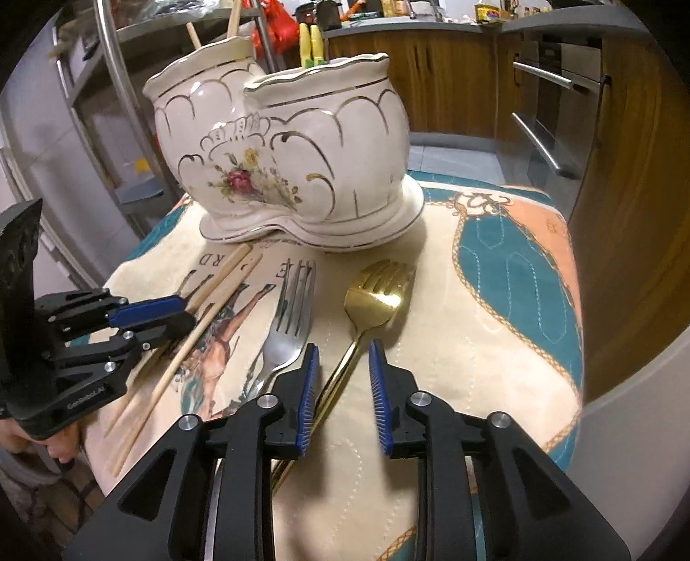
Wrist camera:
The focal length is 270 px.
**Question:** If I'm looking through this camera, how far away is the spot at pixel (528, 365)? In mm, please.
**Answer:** 105

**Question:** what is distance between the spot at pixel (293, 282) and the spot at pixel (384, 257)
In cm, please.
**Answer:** 6

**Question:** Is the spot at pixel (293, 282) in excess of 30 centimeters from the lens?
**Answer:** no

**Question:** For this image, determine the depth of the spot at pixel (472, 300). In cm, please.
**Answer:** 14

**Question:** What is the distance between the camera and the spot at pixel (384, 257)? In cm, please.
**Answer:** 17

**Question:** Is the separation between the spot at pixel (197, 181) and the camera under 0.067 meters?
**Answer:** no

